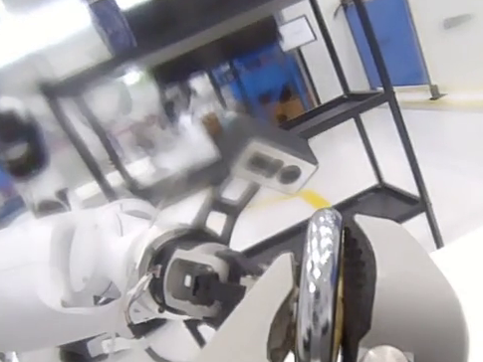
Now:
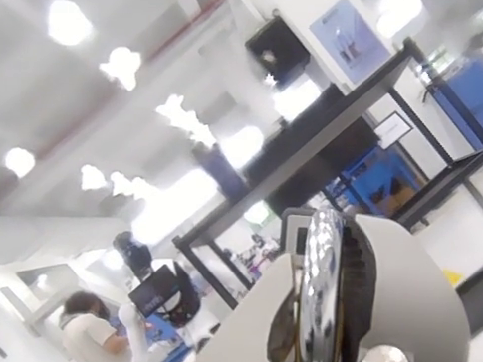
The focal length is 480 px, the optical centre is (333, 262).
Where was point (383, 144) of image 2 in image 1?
[284, 46]
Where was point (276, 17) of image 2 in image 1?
out of view
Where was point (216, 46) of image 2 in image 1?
out of view
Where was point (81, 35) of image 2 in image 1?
out of view
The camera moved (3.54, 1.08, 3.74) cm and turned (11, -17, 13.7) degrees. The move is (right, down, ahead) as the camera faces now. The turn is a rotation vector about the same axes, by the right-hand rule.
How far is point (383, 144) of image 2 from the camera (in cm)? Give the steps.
In image 1: (284, 46)
Lens distortion: small
Corrected for the turn = (284, 46) rotated by (-11, 17, -13.7) degrees = (389, 149)
Parallax in x = 389 - 383 = 6 px, too small to triangulate
Depth: about 415.1 cm
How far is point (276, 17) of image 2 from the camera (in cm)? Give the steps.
In image 1: out of view, so can't triangulate
Depth: about 415.8 cm
